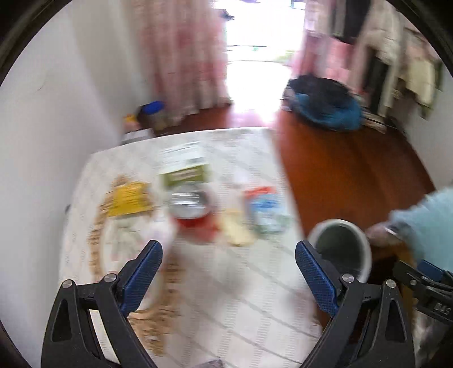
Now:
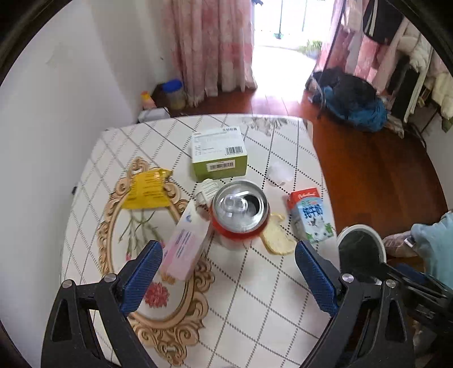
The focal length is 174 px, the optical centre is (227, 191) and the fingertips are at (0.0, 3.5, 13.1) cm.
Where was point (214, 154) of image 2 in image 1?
[179, 165]
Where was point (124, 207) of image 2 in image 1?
[110, 216]
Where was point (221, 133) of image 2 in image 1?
[186, 147]
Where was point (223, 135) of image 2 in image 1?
[188, 149]
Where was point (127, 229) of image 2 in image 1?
[113, 234]
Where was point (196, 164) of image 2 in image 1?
[166, 175]
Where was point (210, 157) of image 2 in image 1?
[175, 168]
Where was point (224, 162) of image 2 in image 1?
[188, 172]
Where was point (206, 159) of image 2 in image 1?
[172, 170]
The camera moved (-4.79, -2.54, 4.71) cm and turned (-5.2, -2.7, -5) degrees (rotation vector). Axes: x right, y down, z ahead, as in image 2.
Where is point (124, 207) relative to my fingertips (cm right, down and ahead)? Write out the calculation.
Match in image 1: (110, 216)
Lens distortion: noticeable, but triangulation still works here
Corrected for the turn = (110, 216) rotated by (5.2, 2.7, 5) degrees = (121, 190)
Shift in y = 190 − 207 = -17 px
Pixels from centre = 190 − 191 = -1 px
Depth = (focal length × move down − pixels from centre × move ahead) / shift = (174 × (-2.54) − (-1) × 4.71) / (-17) = (-441.96 − (-4.71)) / (-17) = -437.25 / (-17) = 25.7 cm
Right of the camera ≈ -17.5 cm
Down from the camera ≈ 2.7 cm
From the fingertips = (right, down, depth) − fingertips = (-17.5, 2.7, 25.7) − (0.0, 3.5, 13.1) = (-17.5, -0.8, 12.6) cm
If I closed now, would that point be between the fingertips? no
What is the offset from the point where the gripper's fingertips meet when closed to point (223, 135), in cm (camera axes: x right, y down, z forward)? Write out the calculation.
Match in image 1: (188, 149)
Lens distortion: too large to triangulate
Depth by eye ≈ 26.7 cm
Right of the camera ≈ -0.7 cm
Down from the camera ≈ -9.0 cm
From the fingertips = (right, down, depth) − fingertips = (-0.7, -9.0, 26.7) − (0.0, 3.5, 13.1) = (-0.7, -12.5, 13.6) cm
If I closed now, would that point be between the fingertips? no
